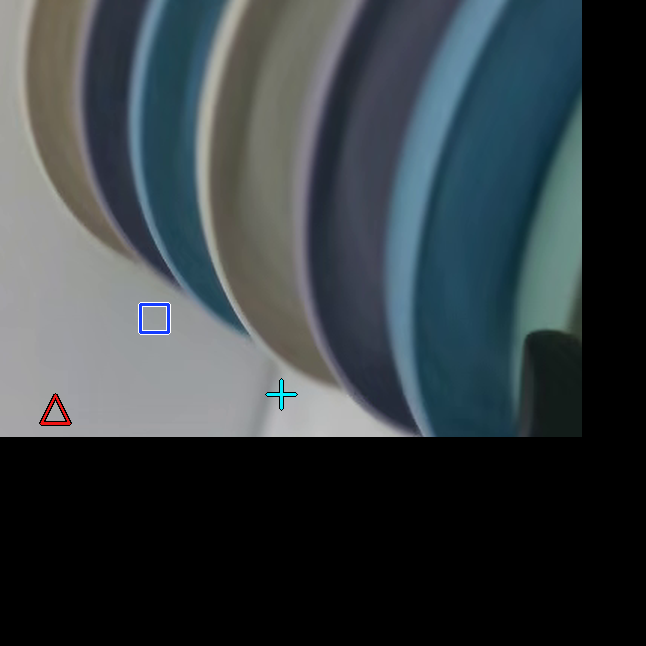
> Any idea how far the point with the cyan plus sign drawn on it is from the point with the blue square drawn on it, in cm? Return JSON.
{"result_cm": 8.5}
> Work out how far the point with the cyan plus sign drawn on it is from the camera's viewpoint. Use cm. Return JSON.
{"result_cm": 52.0}
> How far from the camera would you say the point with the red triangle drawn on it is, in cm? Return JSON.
{"result_cm": 48.1}
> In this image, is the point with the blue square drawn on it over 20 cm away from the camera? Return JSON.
{"result": true}
